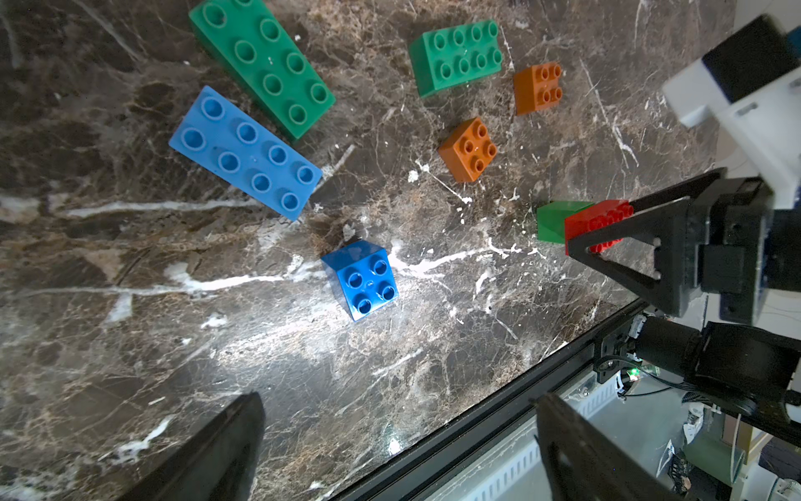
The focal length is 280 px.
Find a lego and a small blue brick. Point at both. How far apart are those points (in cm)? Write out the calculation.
Lego: pixel (240, 34), depth ≈ 13.2 cm
Small blue brick: pixel (218, 138), depth ≈ 13.4 cm
Gap across the image ≈ 4.7 cm
Depth gap = 13.4 - 13.2 = 0.2 cm
Total distance = √(gap across the image² + depth gap²) = √(4.7² + 0.2²) = 4.7 cm
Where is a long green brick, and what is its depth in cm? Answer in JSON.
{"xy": [552, 214], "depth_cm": 27.1}
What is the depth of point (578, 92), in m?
0.286
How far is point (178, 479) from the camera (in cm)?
6.2
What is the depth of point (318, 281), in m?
0.189
